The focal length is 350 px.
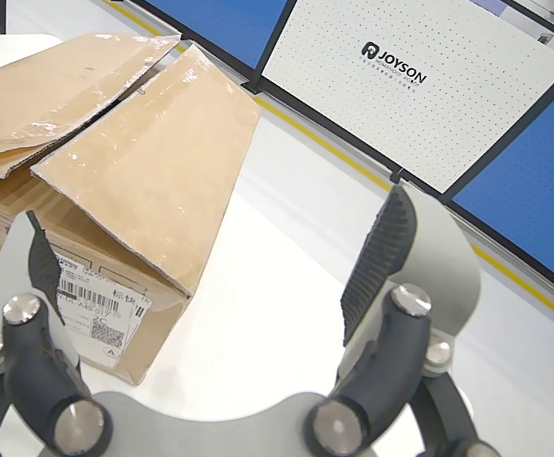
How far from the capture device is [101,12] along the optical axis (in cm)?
205.4

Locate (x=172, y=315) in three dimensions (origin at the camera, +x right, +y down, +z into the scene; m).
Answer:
(-0.073, 0.061, 0.242)

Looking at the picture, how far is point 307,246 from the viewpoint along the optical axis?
5.012ft

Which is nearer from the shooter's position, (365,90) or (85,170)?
(85,170)

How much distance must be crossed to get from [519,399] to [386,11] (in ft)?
6.527

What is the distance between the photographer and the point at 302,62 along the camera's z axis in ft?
7.394

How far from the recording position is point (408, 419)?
44.7 cm

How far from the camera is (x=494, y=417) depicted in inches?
55.82

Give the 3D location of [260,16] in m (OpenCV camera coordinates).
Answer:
(-0.103, -1.386, 2.144)

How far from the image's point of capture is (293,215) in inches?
64.15

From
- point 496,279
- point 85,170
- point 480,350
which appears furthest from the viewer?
point 496,279

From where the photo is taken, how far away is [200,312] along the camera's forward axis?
399 millimetres

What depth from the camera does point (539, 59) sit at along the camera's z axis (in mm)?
1853

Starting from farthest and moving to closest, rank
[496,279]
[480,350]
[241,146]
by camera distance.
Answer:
[496,279], [480,350], [241,146]

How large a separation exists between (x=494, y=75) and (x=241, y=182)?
157.0 centimetres

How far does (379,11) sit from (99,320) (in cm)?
229.6

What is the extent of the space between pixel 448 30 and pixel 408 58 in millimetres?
250

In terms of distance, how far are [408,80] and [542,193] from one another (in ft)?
3.291

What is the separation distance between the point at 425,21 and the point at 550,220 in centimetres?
137.4

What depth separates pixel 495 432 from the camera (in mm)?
1364

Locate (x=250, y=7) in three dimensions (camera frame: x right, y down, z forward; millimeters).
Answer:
(-169, -1445, 2117)
